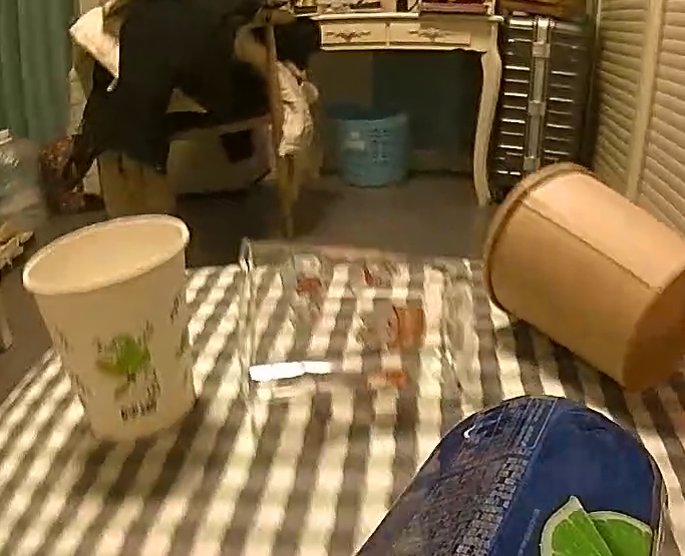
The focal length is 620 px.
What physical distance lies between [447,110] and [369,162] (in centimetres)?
37.4

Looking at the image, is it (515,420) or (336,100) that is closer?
(515,420)

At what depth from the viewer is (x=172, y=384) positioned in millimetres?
250

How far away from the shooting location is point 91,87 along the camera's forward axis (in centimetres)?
158.7

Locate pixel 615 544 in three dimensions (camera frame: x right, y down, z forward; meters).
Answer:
(0.050, 0.047, 0.097)

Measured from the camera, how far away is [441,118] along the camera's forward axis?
94.89 inches

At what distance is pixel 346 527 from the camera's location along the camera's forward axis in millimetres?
197

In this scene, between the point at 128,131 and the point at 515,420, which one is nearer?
the point at 515,420

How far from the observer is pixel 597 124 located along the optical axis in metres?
2.16

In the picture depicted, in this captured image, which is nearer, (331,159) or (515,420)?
(515,420)

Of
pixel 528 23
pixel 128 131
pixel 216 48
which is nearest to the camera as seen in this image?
pixel 216 48

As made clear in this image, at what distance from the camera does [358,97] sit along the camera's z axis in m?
2.49

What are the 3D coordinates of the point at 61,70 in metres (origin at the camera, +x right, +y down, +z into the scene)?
(-1.406, -1.120, 2.766)

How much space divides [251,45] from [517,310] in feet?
4.98

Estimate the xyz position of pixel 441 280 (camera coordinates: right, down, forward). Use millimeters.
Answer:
(41, 1, 257)

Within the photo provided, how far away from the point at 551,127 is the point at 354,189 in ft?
2.52

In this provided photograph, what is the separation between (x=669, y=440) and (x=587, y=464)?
0.465 ft

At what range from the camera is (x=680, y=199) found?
1316mm

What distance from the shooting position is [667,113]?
4.726 feet

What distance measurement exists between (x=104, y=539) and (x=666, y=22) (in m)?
1.77

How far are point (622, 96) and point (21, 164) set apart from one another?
2.26m

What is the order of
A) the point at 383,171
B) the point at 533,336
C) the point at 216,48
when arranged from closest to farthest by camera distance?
the point at 533,336, the point at 216,48, the point at 383,171

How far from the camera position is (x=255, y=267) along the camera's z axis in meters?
0.25
